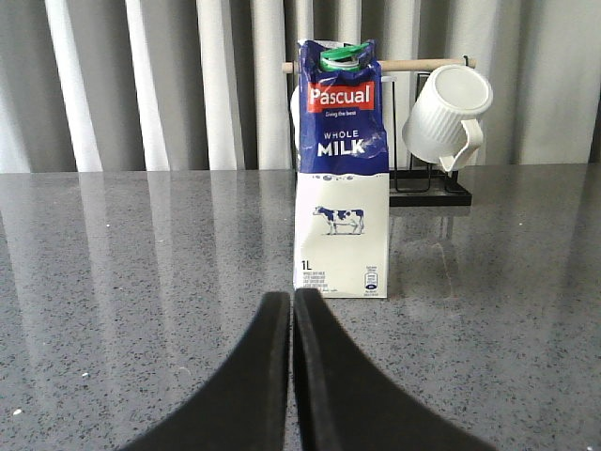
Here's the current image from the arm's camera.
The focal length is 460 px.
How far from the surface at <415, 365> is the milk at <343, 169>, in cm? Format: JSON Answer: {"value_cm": 14.0}
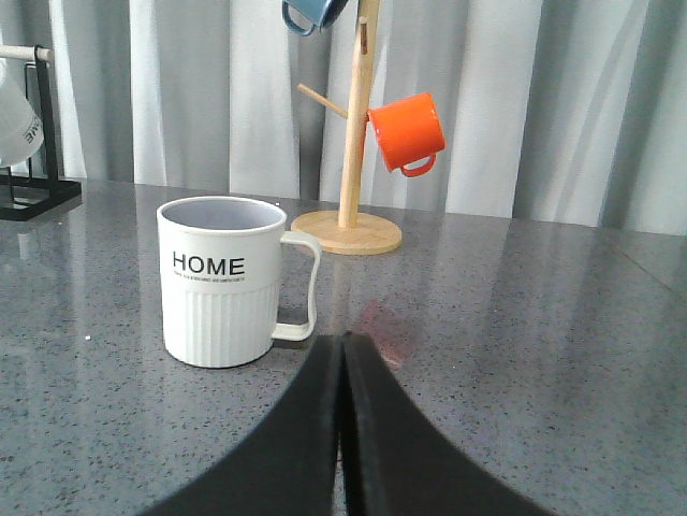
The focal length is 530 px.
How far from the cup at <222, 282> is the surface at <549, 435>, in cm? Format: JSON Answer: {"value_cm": 21.3}
